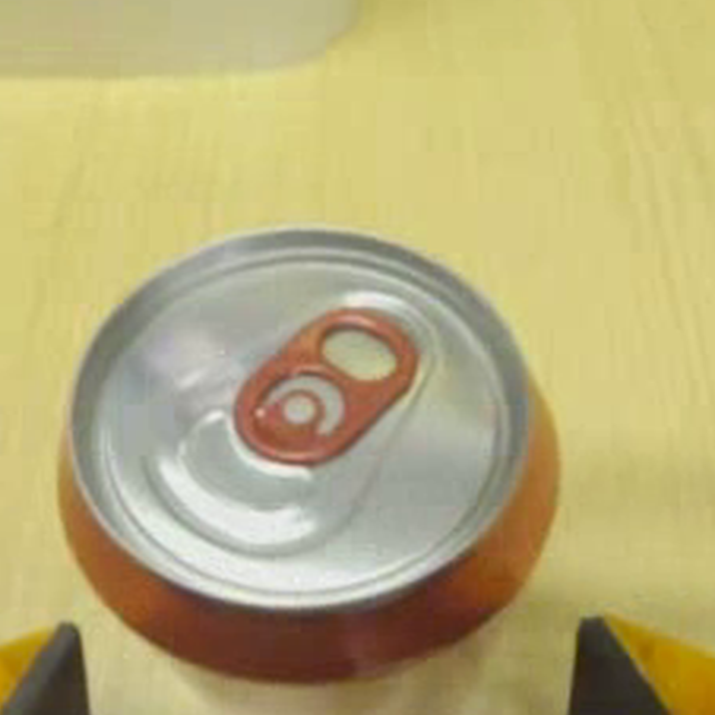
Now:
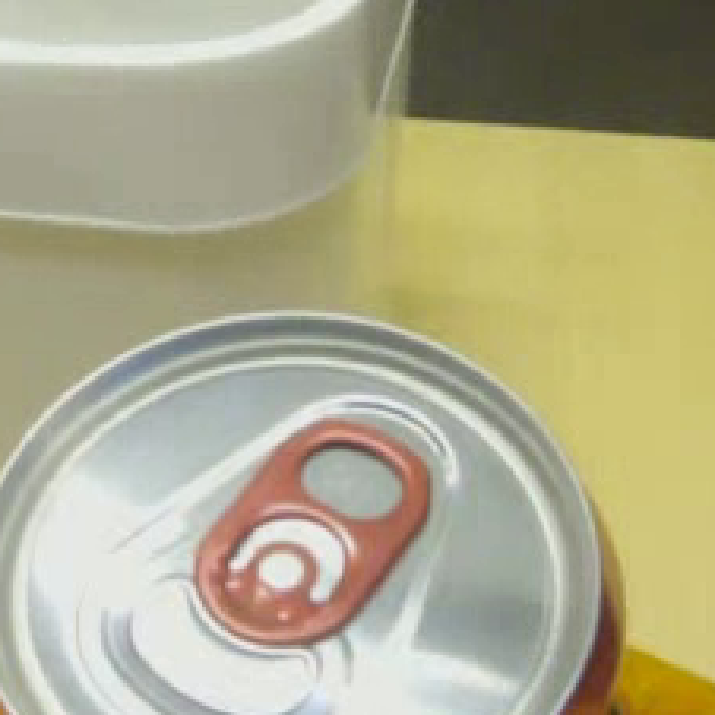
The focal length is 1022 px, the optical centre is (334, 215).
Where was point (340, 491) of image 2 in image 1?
moved
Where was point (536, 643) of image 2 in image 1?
moved
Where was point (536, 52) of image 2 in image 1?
out of view
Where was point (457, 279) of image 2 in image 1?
out of view
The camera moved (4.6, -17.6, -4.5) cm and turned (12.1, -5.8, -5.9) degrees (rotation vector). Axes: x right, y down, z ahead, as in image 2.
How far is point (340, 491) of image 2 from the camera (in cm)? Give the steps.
In image 1: it moved, so can't triangulate
Depth ≈ 10.1 cm
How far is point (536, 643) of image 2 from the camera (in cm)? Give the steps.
In image 1: it moved, so can't triangulate
Depth ≈ 9.2 cm
